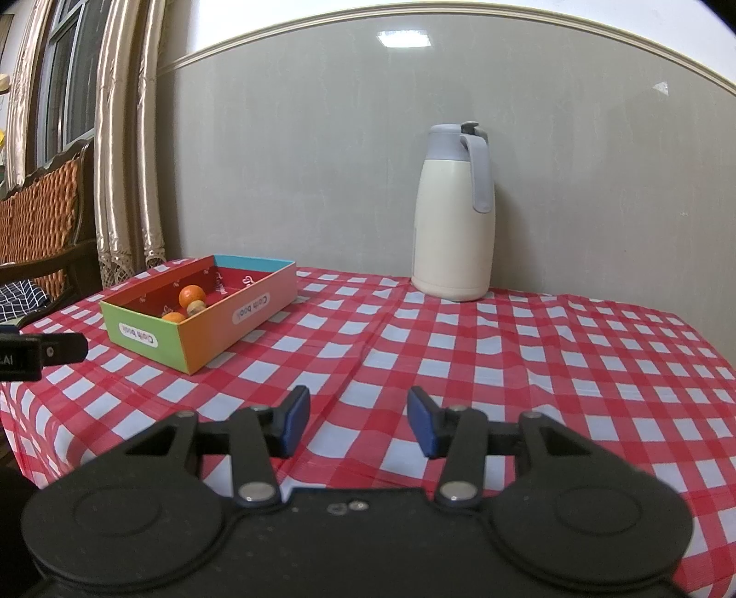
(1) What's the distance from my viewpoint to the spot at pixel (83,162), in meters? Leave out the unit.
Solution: 0.693
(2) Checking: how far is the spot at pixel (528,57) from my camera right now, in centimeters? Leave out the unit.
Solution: 43.8
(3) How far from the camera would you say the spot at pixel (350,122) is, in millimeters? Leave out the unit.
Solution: 595
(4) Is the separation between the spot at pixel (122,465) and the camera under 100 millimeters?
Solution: Yes
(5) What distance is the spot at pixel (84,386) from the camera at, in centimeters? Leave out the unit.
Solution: 27.6
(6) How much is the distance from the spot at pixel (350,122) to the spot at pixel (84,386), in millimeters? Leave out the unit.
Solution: 617
